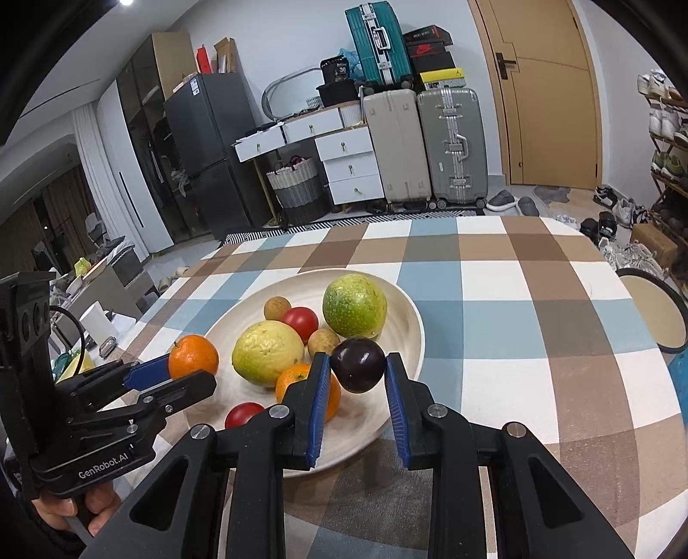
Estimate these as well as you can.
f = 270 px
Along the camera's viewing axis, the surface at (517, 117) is 1.3 m out.
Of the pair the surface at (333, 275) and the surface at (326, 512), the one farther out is the surface at (333, 275).
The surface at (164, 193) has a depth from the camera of 2.1 m.
